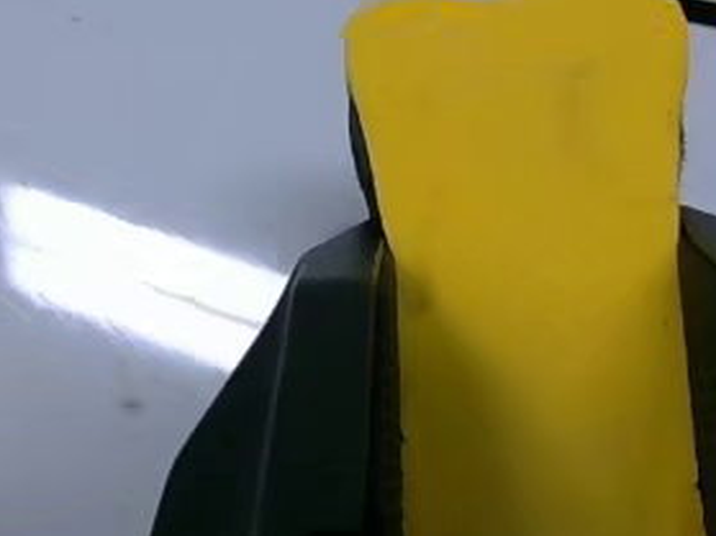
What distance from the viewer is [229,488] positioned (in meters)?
0.069

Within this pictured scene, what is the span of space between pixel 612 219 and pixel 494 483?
0.085 ft

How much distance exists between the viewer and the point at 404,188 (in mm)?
96

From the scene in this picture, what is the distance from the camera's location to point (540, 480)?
9.0 centimetres

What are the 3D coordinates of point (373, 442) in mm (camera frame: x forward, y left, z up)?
(70, -1, -12)

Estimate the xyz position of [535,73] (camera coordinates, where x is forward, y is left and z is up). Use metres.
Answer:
(0.098, -0.018, 0.019)

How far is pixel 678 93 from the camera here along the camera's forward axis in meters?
0.096

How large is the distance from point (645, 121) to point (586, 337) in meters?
0.022

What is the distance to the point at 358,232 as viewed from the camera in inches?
3.91

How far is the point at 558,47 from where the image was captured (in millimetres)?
99

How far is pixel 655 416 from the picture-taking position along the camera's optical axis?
0.090m

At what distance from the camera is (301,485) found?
6.7cm

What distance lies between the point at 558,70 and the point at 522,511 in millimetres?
42

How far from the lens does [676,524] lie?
0.090 m

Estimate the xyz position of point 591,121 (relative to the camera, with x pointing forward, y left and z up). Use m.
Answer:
(0.095, -0.023, 0.014)

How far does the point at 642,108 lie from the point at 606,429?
3.0 cm
